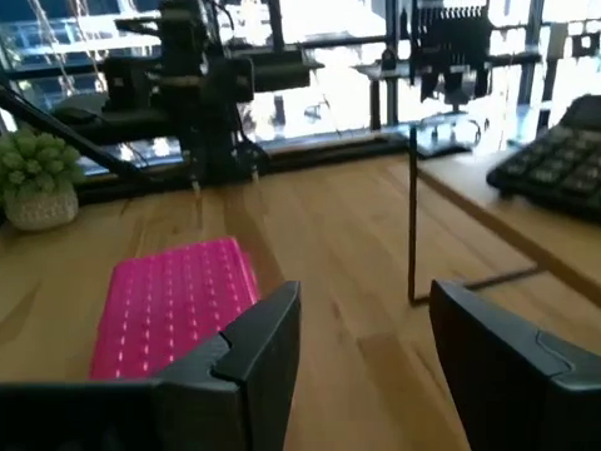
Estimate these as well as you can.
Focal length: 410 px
In camera coordinates, pixel column 337, row 123 has a depth of 3.31 metres.
A straight line from pixel column 437, row 258 to pixel column 197, row 234 would be 0.33 metres long.
The distance between the lens and pixel column 437, row 258 is 0.47 metres.
In this photo, of pixel column 236, row 217 and pixel column 505, row 333, the one closer to the camera is pixel column 505, row 333.
Measured from the camera, the farther of pixel column 197, row 234 and pixel column 267, row 335 is pixel column 197, row 234.
